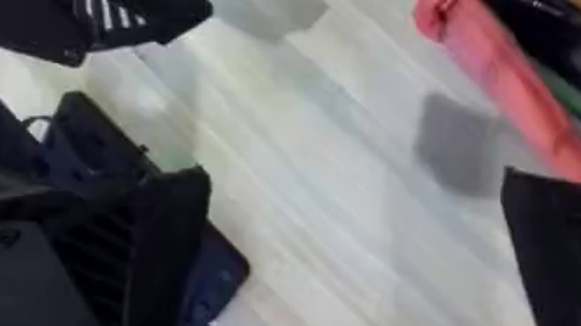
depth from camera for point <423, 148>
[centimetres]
roughly 37.8 cm
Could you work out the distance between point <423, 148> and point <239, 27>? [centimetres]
roughly 14.8 cm
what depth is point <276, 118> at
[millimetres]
roughly 428 mm
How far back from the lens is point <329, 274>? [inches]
roughly 17.2 in
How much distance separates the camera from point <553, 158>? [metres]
roughly 0.266 m
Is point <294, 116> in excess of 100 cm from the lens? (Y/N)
N
